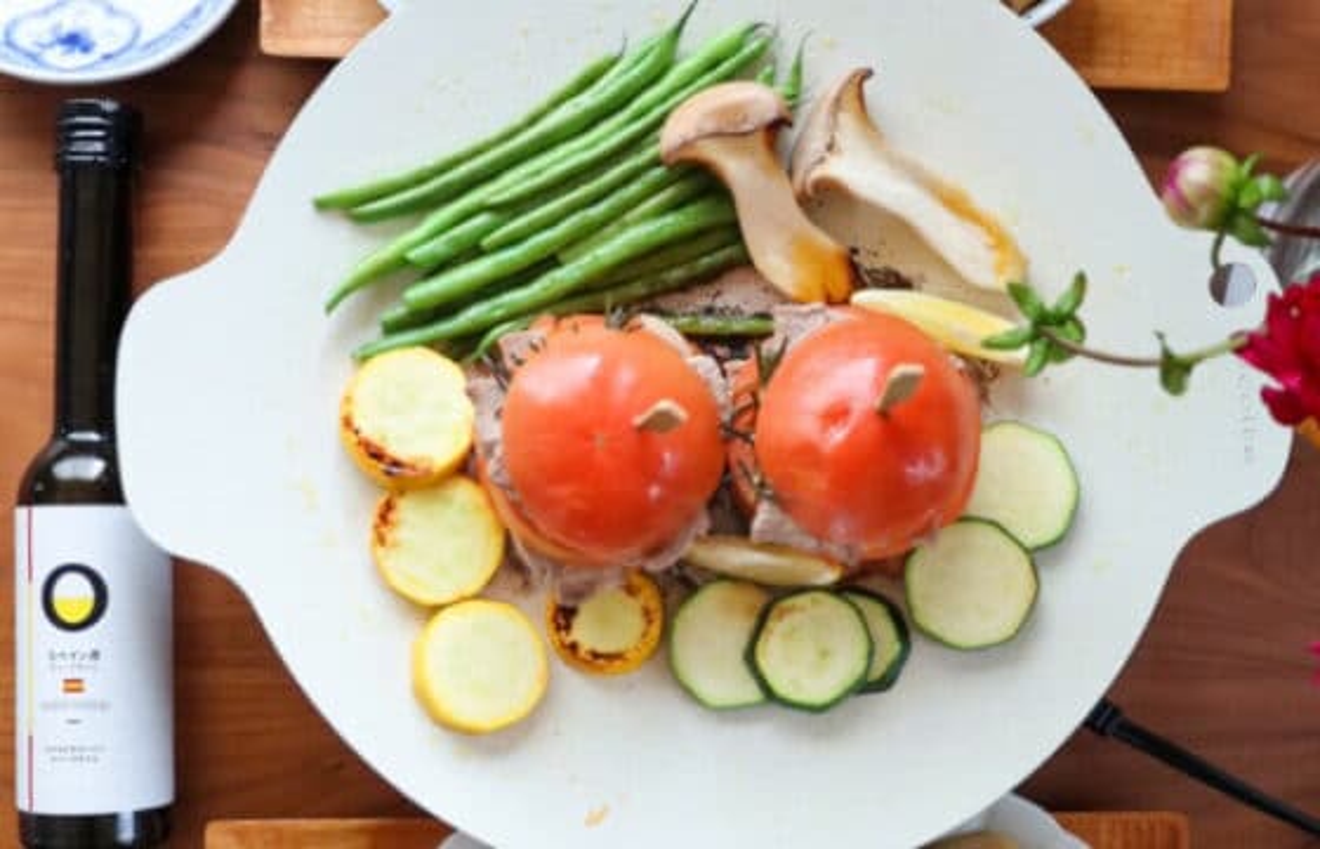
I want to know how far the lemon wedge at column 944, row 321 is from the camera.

Approximately 82.0 centimeters.

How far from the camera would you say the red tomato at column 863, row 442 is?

Approximately 76.5 centimeters.

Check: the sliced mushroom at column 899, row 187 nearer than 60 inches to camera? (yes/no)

Yes.

